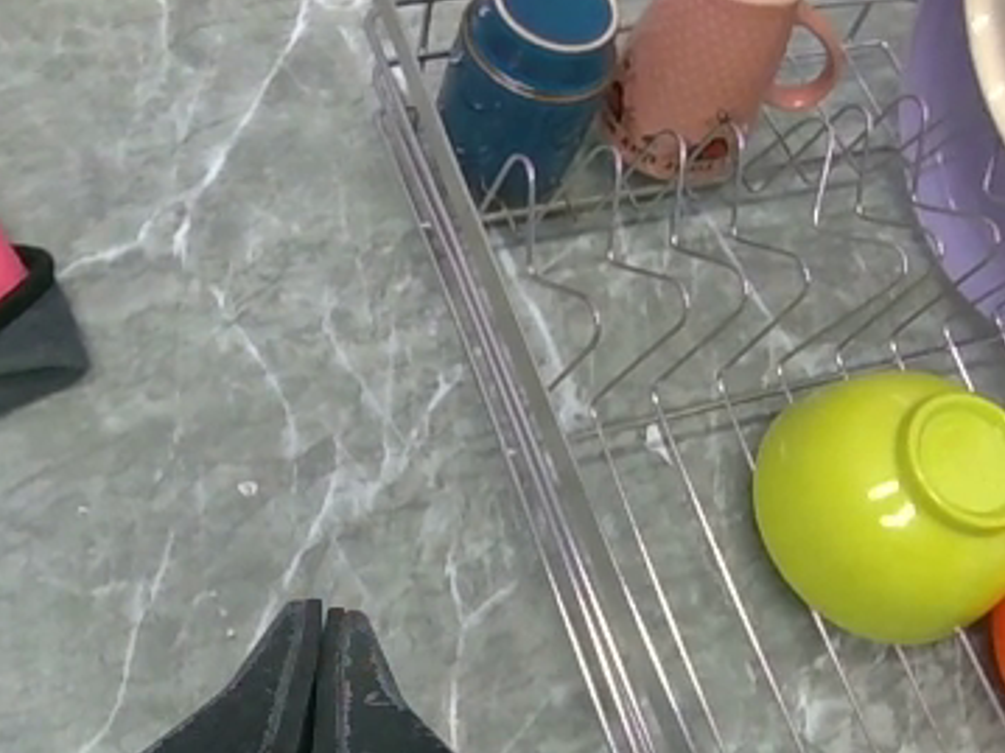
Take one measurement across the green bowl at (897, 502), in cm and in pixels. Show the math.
Physical span ≈ 10.4 cm
Opposite edges: (895, 370), (895, 642)
Span in the image = 642 − 370 = 272 px
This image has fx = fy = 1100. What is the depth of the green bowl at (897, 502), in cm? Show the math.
Distance from the camera = focal length × physical span ÷ span in the image = 1100 × 10.4 ÷ 272 = 42.1 cm
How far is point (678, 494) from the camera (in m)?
0.469
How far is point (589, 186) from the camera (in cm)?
52.1
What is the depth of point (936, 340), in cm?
52.3
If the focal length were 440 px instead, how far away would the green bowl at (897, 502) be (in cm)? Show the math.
Distance from the camera = focal length × physical span ÷ span in the image = 440 × 10.4 ÷ 272 = 16.8 cm
